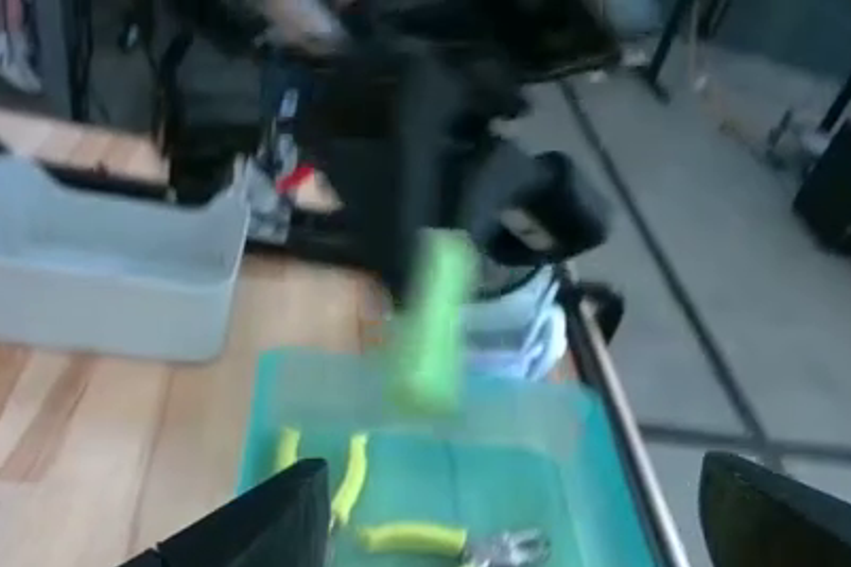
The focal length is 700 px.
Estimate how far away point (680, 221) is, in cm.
305.9
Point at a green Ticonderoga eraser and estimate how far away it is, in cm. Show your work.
Position in the image: (427, 334)
Endpoints: (397, 314), (460, 324)
Size in pixels = √((460 - 397)² + (324 - 314)²) = 64 px
True size ≈ 1.8 cm
Distance from the camera = focal length × true size / size in pixels = 700 × 1.8 / 64 = 19.7 cm
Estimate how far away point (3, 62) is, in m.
2.340
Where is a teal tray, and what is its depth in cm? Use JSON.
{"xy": [506, 466], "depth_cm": 54.4}
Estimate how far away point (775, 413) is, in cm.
217.4
